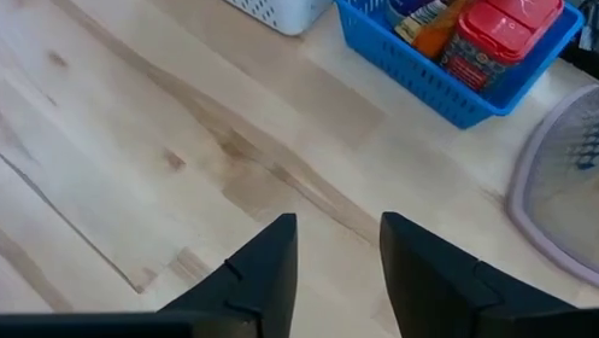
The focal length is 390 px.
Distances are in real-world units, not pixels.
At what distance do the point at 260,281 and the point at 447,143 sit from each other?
266 millimetres

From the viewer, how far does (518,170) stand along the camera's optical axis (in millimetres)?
285

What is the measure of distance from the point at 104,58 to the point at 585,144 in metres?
0.373

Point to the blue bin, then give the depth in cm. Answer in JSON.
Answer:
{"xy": [418, 76], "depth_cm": 28.7}

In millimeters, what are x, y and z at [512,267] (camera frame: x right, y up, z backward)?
(148, -68, -267)

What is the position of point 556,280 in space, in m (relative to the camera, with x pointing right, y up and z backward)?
(0.176, -0.076, -0.263)

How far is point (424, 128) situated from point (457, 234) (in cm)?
8.5

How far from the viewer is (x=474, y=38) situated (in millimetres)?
239

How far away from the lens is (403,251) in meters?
0.086

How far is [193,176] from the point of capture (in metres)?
0.296

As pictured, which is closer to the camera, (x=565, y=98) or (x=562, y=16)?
(x=562, y=16)

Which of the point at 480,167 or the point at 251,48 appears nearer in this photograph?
the point at 480,167

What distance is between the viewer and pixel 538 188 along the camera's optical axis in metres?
0.271

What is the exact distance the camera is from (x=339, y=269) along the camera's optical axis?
0.885 feet

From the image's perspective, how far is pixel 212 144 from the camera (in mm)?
305

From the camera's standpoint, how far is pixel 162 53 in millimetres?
336

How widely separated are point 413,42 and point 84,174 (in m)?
0.266

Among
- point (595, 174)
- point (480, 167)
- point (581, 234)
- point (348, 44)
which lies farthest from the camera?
point (348, 44)
